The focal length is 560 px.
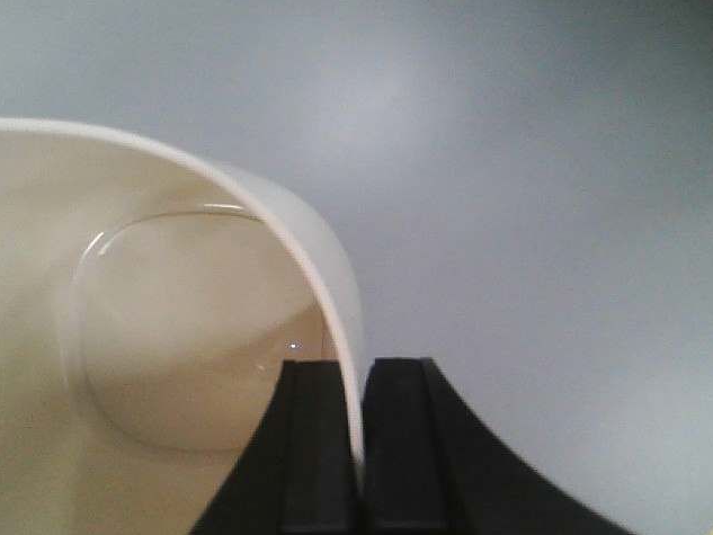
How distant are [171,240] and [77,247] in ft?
0.091

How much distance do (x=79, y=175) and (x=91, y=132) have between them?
0.019 metres

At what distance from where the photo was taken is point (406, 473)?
0.083m

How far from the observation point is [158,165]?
155 mm

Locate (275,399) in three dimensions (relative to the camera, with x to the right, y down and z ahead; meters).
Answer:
(-0.015, 0.024, 0.102)

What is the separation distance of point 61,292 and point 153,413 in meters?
0.051

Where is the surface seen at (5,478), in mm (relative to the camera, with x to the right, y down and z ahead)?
(-103, 62, 167)

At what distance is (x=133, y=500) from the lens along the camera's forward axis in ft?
0.599

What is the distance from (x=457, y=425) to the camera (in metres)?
0.090

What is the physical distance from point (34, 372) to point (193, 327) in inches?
1.91

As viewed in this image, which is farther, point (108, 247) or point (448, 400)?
point (108, 247)

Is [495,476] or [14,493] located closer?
[495,476]

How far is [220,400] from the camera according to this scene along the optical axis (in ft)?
0.632

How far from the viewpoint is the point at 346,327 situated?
0.129 meters

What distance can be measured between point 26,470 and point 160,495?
0.040 m

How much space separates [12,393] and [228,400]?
0.064m

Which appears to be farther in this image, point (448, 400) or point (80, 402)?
point (80, 402)

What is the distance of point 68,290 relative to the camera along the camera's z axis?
18.0cm

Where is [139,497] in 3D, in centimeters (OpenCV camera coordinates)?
(-7.0, 7.4, 18.4)

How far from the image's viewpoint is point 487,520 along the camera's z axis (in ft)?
0.218

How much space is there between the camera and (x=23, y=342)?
0.170 meters
